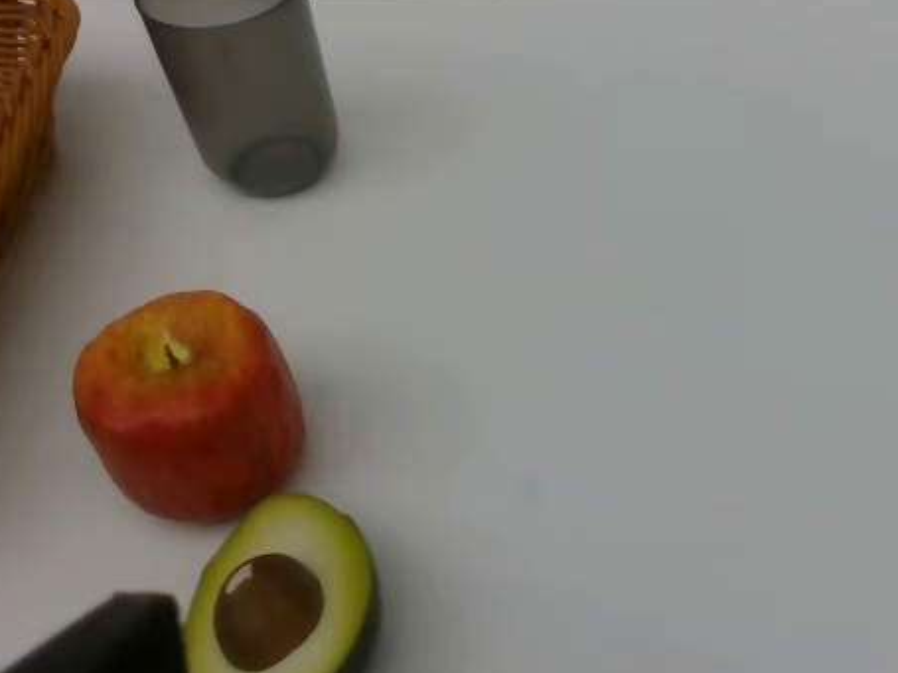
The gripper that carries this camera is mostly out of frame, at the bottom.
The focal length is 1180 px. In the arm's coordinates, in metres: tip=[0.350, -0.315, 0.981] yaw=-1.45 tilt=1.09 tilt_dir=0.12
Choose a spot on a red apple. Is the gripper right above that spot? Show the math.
Red apple: pixel (190, 401)
Where the gripper would land: below the picture
Error right in the picture ≈ -0.146 m
Error up in the picture ≈ 0.190 m
Picture right, in the arm's axes = (cos(yaw), sin(yaw)) = (cos(-1.45), sin(-1.45)) = (0.121, -0.993)
Picture up, in the arm's axes = (-sin(yaw), cos(yaw)) = (0.993, 0.121)
Move = error right · picture right + error up · picture up = -0.146 · (0.121, -0.993) + 0.190 · (0.993, 0.121) = (0.171, 0.168) m
Goal = tip + move = (0.350, -0.315) + (0.171, 0.168) = (0.521, -0.147) m
Length of the move = √(0.171² + 0.168²) = 0.240 m
Lined up (within 0.02 m)? 0.240 ≥ 0.02, so no
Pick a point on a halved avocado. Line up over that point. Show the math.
Halved avocado: pixel (281, 606)
Where the gripper would land: below the picture
Error right in the picture ≈ -0.108 m
Error up in the picture ≈ 0.123 m
Picture right, in the arm's axes = (cos(yaw), sin(yaw)) = (cos(-1.45), sin(-1.45)) = (0.121, -0.993)
Picture up, in the arm's axes = (-sin(yaw), cos(yaw)) = (0.993, 0.121)
Move = error right · picture right + error up · picture up = -0.108 · (0.121, -0.993) + 0.123 · (0.993, 0.121) = (0.109, 0.122) m
Goal = tip + move = (0.350, -0.315) + (0.109, 0.122) = (0.459, -0.193) m
Length of the move = √(0.109² + 0.122²) = 0.164 m
Lined up before the move (within 0.02 m)? 0.164 ≥ 0.02, so no
